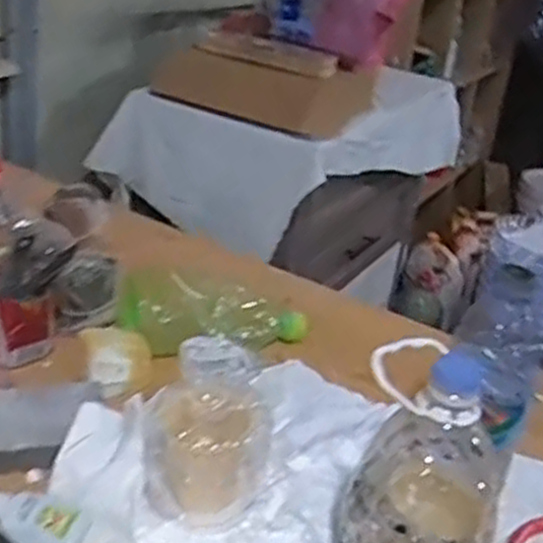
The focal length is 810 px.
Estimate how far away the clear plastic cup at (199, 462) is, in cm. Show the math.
Opposite edges: (207, 380), (206, 526)
Physical span ≈ 11.1 cm
Span in the image = √((207 - 206)² + (526 - 380)²) = 146 px
Distance = focal length × physical span / span in the image = 810 × 11.1 / 146 = 61.6 cm
